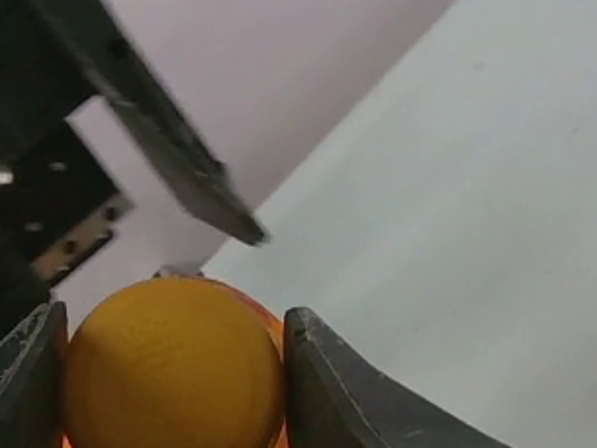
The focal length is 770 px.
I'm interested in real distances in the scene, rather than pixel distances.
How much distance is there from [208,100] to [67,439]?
2.312 ft

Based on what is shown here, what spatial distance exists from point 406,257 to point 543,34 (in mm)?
229

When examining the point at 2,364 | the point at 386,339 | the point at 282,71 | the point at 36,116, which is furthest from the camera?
the point at 282,71

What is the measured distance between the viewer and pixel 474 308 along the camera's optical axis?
566mm

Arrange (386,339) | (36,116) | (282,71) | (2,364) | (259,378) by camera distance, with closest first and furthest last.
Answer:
(2,364) → (259,378) → (36,116) → (386,339) → (282,71)

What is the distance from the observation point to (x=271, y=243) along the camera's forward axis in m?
0.77

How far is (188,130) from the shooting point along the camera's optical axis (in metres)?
0.25

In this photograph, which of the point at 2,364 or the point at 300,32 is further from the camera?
the point at 300,32

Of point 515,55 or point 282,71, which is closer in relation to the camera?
point 515,55

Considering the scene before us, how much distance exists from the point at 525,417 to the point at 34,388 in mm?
436

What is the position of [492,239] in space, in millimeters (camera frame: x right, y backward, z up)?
(141, -592, -12)

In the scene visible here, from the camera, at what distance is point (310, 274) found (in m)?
0.70

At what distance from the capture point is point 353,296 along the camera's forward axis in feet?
2.14

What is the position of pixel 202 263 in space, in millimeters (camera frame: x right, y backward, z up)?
(-113, -890, -46)

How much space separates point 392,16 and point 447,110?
18.4cm

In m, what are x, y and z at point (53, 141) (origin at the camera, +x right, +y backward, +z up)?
(-0.094, -0.285, 0.032)

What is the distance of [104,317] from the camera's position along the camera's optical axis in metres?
0.13

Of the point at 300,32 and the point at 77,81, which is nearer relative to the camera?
the point at 77,81

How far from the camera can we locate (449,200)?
0.65 metres

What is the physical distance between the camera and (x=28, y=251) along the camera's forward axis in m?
0.28

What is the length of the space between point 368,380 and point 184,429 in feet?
0.12

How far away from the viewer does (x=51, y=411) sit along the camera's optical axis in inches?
4.57

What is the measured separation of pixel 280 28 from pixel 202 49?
0.09 meters
